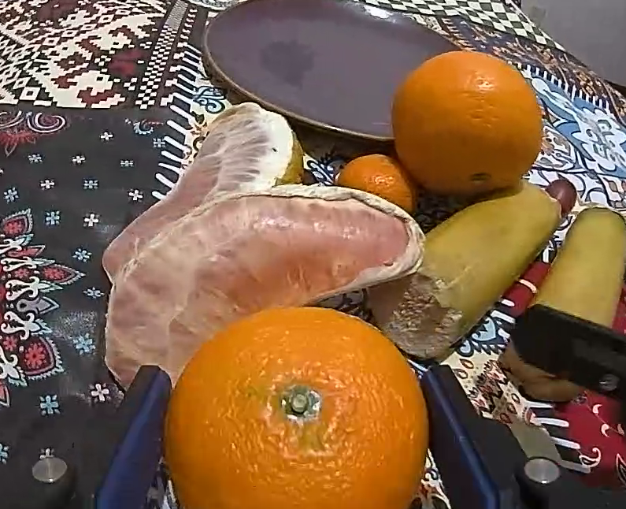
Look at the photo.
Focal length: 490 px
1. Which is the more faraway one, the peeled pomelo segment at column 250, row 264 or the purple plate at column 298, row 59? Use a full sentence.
Of the peeled pomelo segment at column 250, row 264 and the purple plate at column 298, row 59, the one sitting further away is the purple plate.
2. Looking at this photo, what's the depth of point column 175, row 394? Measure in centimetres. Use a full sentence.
Looking through the camera, point column 175, row 394 is about 10.0 cm away.
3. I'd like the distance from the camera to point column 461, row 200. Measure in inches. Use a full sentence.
The distance from the camera to point column 461, row 200 is 8.0 in.
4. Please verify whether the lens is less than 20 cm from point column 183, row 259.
yep
